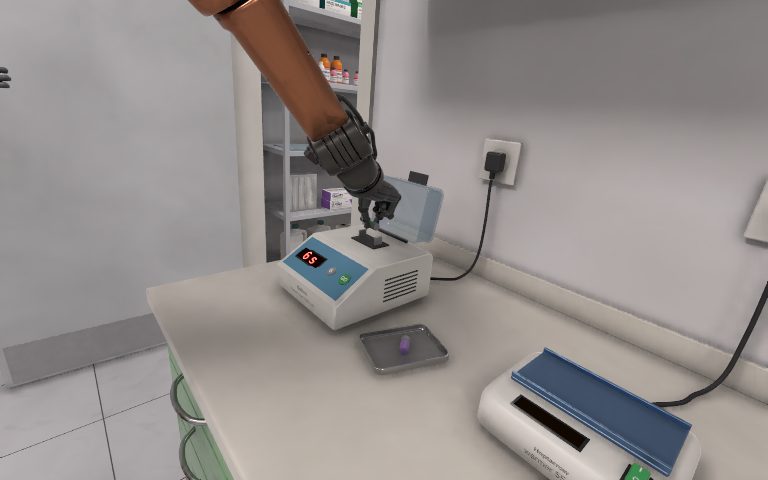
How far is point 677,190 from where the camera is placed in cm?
54.9

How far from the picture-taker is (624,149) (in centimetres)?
59.2

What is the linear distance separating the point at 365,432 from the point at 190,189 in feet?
5.426

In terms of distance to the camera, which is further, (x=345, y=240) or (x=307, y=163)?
(x=307, y=163)

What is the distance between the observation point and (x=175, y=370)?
0.699 m

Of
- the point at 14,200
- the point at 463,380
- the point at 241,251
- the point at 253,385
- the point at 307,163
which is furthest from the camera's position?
the point at 307,163

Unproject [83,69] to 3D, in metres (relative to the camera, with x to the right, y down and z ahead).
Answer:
(-1.125, -0.638, 1.372)

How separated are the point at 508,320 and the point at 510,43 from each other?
1.725 feet

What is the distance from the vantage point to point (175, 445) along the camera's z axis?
1.349 meters

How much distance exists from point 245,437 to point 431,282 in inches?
19.11

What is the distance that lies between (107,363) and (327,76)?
1.955m

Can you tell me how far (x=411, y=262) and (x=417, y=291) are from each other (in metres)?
0.070

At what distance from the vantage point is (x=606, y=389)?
43.0cm

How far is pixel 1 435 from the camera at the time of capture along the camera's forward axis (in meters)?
1.332

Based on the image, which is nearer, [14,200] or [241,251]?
[14,200]

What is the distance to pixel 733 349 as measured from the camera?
20.88 inches

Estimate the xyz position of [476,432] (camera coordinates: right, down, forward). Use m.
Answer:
(0.107, 0.222, 0.423)

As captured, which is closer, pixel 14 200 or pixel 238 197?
pixel 14 200

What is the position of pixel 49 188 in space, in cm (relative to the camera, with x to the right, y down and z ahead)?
(-129.1, -19.9, 141.5)

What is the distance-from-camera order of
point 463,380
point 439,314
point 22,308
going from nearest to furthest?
point 463,380 < point 439,314 < point 22,308

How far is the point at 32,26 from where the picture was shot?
1.259 metres

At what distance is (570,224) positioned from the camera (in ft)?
2.215

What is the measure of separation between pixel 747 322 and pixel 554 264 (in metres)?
0.274
